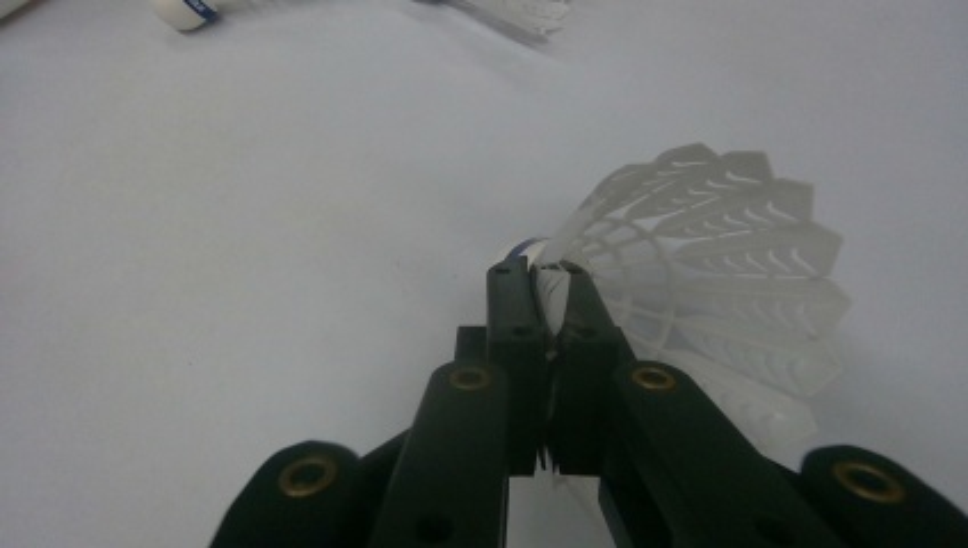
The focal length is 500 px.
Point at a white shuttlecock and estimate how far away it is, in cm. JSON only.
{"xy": [699, 245], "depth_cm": 14.7}
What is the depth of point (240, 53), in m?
0.23
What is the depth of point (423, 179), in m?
0.18
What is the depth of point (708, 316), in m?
0.14
